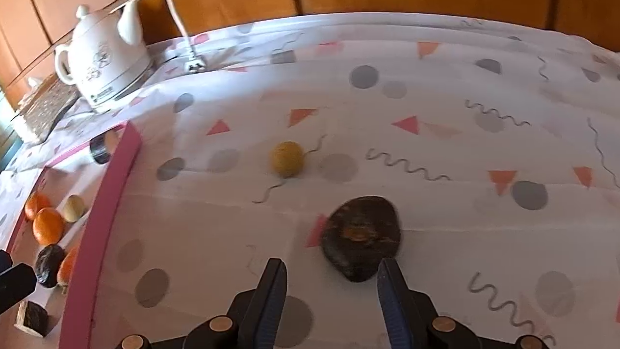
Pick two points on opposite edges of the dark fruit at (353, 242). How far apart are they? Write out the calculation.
True span ≈ 4.7 cm
Endpoints: (331, 263), (394, 207)
Apparent span = √((394 − 331)² + (263 − 207)²) = 84 px
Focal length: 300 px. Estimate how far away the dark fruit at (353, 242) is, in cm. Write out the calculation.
Depth = focal length × true span / apparent span = 300 × 4.7 / 84 = 16.8 cm
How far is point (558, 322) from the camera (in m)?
0.13
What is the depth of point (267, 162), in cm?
24.7
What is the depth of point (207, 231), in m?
0.20
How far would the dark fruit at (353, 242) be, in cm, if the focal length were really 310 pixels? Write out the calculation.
Depth = focal length × true span / apparent span = 310 × 4.7 / 84 = 17.3 cm
